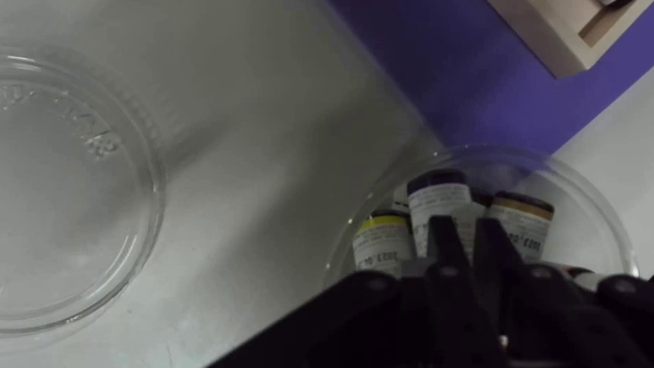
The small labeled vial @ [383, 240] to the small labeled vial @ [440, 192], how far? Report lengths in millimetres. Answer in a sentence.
It's about 28 mm.
